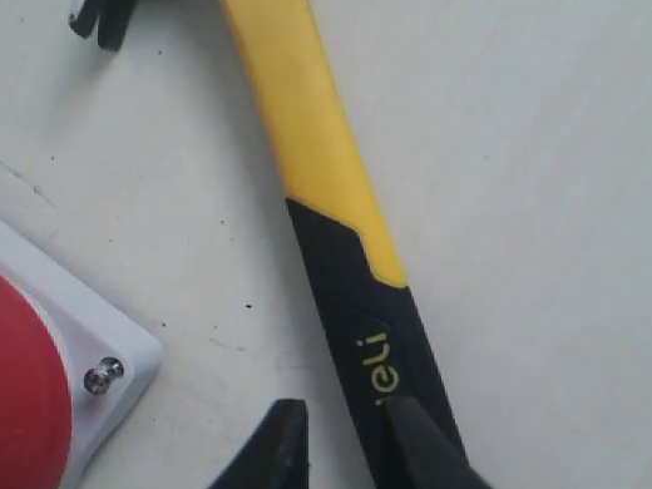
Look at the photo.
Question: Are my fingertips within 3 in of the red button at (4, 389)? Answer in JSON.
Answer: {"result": false}

